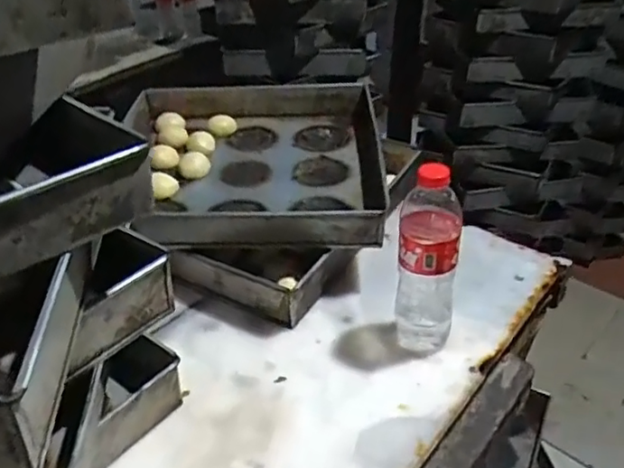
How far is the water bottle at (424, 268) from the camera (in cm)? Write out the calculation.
Edge pixels: (433, 161), (424, 353)
Actual size ≈ 21.3 cm
Apparent size = √((433 − 424)² + (353 − 161)²) = 192 px
Focal length ≈ 590 px
Distance from the camera = focal length × actual size / apparent size = 590 × 21.3 / 192 = 65.5 cm
